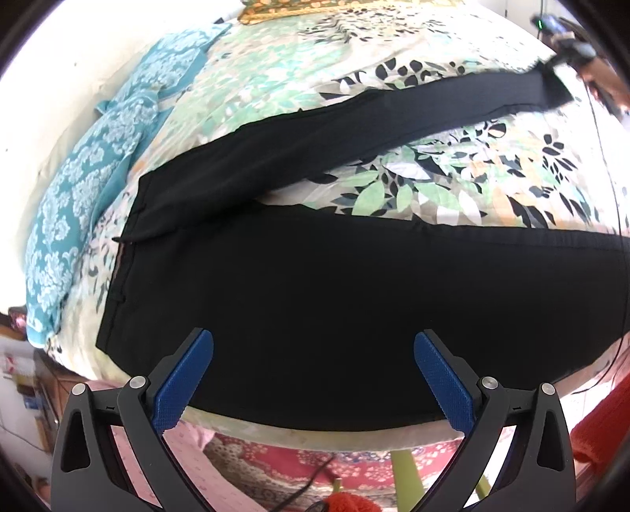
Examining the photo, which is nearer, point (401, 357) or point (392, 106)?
point (401, 357)

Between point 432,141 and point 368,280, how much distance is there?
0.666 ft

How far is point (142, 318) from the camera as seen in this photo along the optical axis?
0.818 feet

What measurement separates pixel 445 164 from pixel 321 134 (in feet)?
0.521

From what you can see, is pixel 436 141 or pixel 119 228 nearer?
pixel 436 141

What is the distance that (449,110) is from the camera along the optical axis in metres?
0.242

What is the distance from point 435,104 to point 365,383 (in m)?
0.338

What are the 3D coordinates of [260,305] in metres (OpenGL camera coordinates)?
(-0.047, -0.042, -0.218)

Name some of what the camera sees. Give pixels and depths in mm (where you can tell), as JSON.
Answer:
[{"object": "teal patterned pillow", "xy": [86, 188]}, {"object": "red rug", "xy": [295, 473]}, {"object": "floral sheet", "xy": [452, 188], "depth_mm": 220}]

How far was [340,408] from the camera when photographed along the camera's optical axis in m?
0.172

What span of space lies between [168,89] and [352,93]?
1.956 feet

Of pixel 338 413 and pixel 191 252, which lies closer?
pixel 338 413

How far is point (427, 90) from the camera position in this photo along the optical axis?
0.811ft

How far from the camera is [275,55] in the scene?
1.450ft

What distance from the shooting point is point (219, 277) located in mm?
239

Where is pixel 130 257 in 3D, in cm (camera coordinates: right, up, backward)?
(-28.1, 0.4, -30.0)

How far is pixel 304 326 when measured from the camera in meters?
0.203

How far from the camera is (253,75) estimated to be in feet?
1.376
